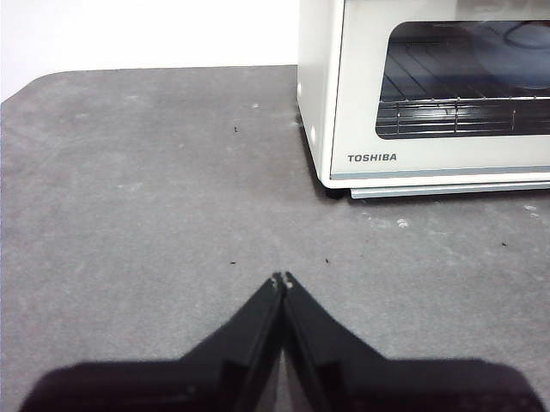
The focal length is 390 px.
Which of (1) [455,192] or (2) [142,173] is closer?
(1) [455,192]

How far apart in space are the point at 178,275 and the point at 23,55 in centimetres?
61.7

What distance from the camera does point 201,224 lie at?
34.6 cm

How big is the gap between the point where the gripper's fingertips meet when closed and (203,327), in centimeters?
15.3

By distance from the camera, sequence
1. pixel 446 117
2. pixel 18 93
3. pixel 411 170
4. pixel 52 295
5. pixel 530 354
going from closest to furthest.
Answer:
pixel 530 354
pixel 52 295
pixel 446 117
pixel 411 170
pixel 18 93

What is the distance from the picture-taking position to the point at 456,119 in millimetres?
317

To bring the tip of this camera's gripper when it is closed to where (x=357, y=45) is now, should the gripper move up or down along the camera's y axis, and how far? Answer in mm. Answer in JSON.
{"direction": "up", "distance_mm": 142}

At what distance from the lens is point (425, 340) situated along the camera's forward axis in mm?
248

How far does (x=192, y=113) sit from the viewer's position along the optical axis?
54.7 centimetres

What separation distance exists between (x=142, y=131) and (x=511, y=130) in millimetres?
409

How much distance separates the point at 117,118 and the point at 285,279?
0.49 metres

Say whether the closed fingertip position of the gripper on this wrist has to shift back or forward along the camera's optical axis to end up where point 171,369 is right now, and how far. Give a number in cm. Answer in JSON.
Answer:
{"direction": "back", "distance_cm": 6.8}

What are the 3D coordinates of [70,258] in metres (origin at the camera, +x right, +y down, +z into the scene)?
(-0.166, 0.041, 0.310)

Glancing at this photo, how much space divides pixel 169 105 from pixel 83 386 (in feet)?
1.86

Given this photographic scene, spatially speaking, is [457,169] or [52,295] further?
[457,169]

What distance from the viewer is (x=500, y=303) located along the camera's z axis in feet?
0.89

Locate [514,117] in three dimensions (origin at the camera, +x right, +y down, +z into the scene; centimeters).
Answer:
(18.9, -7.3, 31.8)

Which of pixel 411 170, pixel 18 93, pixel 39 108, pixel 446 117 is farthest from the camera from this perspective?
pixel 18 93

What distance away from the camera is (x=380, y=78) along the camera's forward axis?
0.29 metres

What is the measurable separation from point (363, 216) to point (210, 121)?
27.3 centimetres

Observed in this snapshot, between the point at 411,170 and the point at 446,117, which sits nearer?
the point at 446,117

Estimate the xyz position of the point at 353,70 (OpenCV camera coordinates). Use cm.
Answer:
(5.3, -9.9, 28.5)

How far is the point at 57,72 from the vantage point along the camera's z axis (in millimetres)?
704

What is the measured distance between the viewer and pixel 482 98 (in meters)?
0.31

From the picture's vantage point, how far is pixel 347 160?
0.33 m

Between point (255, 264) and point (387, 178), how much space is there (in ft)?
0.46

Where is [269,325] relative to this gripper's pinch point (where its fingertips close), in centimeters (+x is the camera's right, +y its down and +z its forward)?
(-0.4, -0.1, -2.9)
